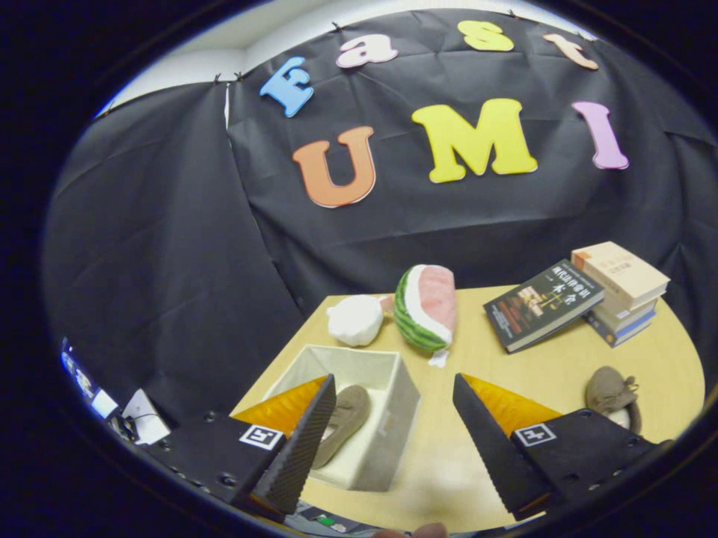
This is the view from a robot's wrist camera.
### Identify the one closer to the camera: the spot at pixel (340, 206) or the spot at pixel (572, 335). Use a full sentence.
Between the spot at pixel (340, 206) and the spot at pixel (572, 335), the one more in the foreground is the spot at pixel (572, 335).

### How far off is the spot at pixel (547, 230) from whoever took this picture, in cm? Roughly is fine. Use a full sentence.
In this image, the depth of the spot at pixel (547, 230) is roughly 59 centimeters.

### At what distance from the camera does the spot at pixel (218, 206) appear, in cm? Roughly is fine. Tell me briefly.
The depth of the spot at pixel (218, 206) is 84 centimeters.

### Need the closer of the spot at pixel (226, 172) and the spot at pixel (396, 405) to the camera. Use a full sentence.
Comparing the spot at pixel (226, 172) with the spot at pixel (396, 405), the nearer to the camera is the spot at pixel (396, 405).

